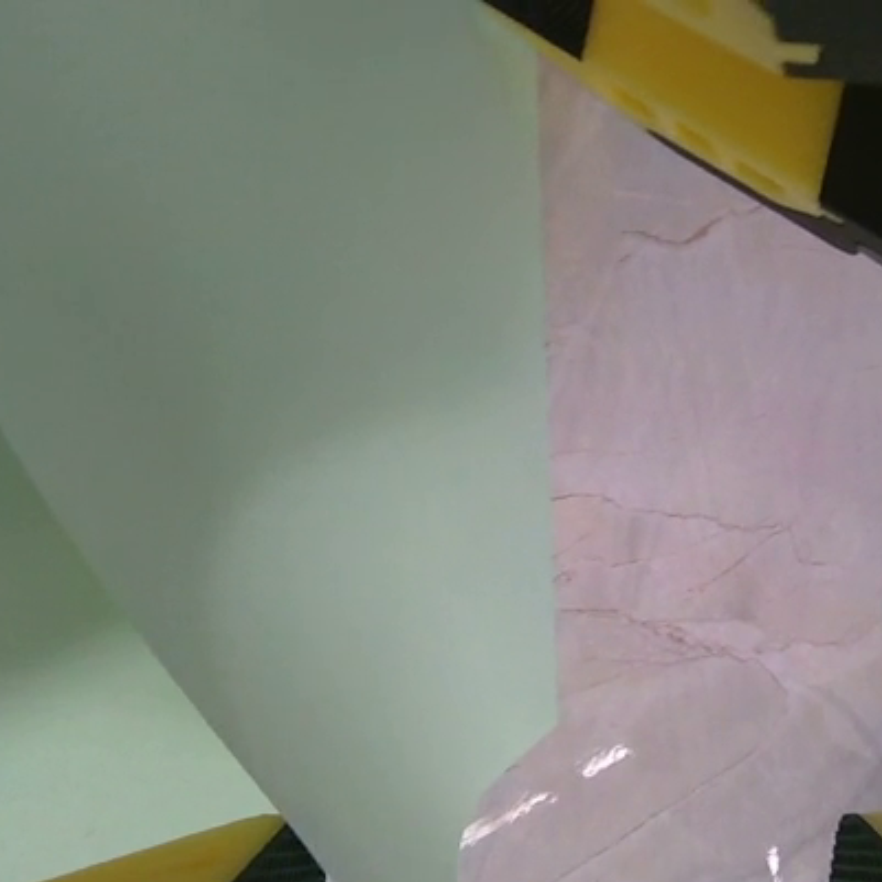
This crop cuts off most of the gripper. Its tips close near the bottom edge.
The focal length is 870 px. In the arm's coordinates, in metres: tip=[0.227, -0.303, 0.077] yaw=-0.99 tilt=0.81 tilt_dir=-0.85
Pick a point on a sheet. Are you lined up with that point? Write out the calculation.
Sheet: at (249, 441)
Going straight down, the gripper lands at: (286, 666)
Error right in the picture ~ -0.001 m
Error up in the picture ~ 0.037 m
Picture right, in the arm's axes = (cos(yaw), sin(yaw)) = (cos(-0.99), sin(-0.99)) = (0.549, -0.836)
Picture up, in the arm's axes = (-sin(yaw), cos(yaw)) = (0.836, 0.549)
Move = error right * picture right + error up * picture up = -0.001 * (0.549, -0.836) + 0.037 * (0.836, 0.549) = (0.030, 0.021) m
Goal = tip + move = (0.227, -0.303) + (0.030, 0.021) = (0.257, -0.282) m
Length of the move = sqrt(0.030**2 + 0.021**2) = 0.037 m
Lined up (within 0.02 m)? 0.037 >= 0.02, so no
